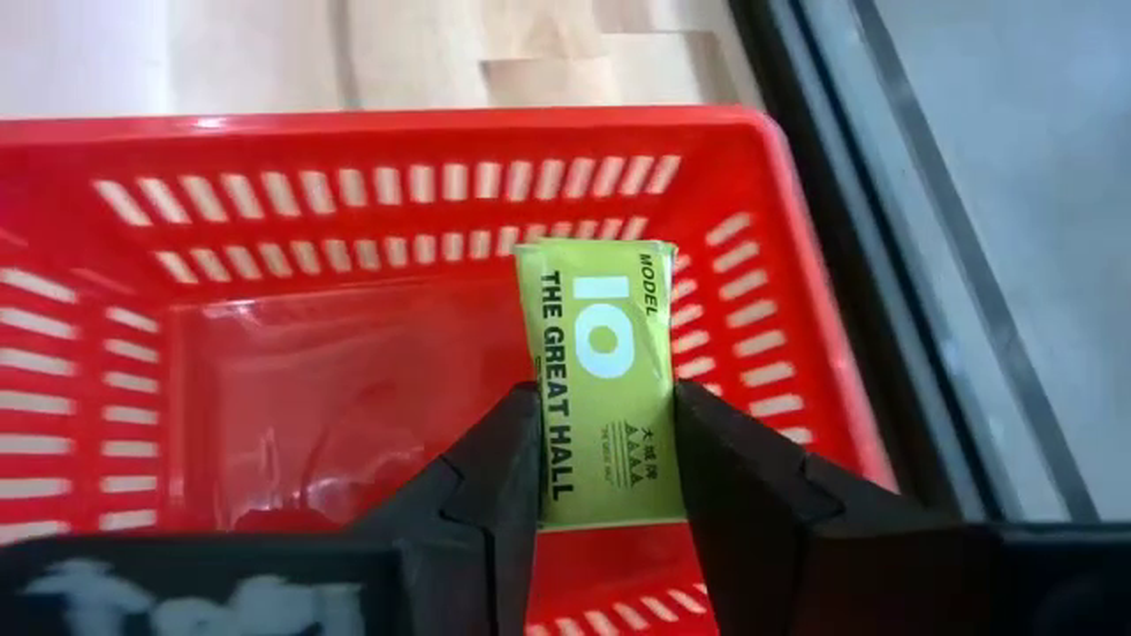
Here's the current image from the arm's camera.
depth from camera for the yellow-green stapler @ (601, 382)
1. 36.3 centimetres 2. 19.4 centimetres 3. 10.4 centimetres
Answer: 3.
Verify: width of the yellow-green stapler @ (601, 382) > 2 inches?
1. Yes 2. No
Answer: 2.
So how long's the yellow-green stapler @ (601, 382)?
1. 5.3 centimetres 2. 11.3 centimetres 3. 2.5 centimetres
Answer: 1.
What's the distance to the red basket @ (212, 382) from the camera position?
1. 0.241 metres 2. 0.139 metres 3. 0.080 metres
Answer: 2.
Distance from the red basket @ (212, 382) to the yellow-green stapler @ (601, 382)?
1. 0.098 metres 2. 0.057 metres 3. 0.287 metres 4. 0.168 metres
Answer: 1.
